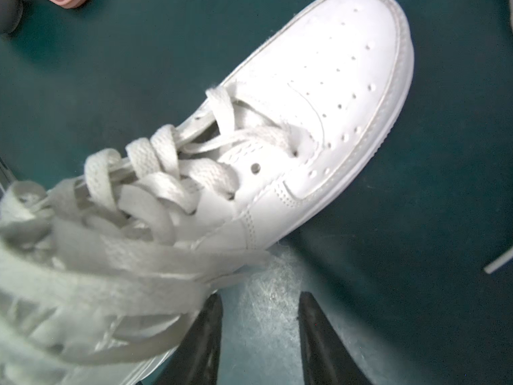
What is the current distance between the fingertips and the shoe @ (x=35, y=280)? 7.7 cm
